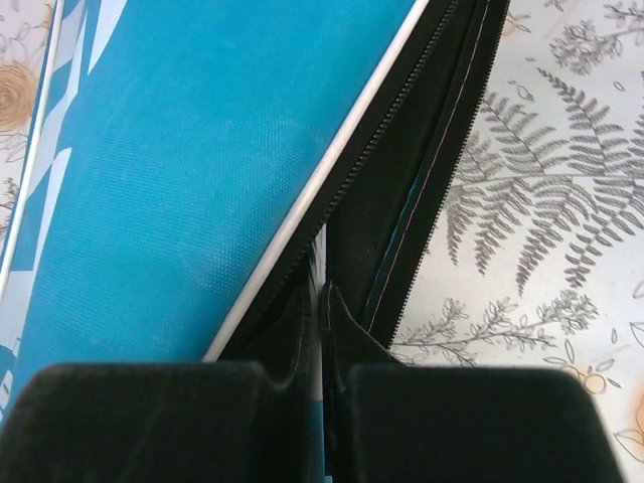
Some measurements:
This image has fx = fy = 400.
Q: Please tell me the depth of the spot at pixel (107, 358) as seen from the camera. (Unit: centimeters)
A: Depth: 9.7 cm.
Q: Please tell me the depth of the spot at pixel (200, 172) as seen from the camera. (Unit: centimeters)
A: Depth: 9.7 cm.
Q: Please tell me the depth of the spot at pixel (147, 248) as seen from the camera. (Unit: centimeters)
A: Depth: 9.8 cm.
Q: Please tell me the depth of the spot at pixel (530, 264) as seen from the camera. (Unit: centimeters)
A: Depth: 17.2 cm.
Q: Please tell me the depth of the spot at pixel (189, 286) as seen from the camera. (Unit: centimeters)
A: Depth: 9.3 cm.
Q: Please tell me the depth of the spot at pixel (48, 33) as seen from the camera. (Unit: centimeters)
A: Depth: 21.4 cm.
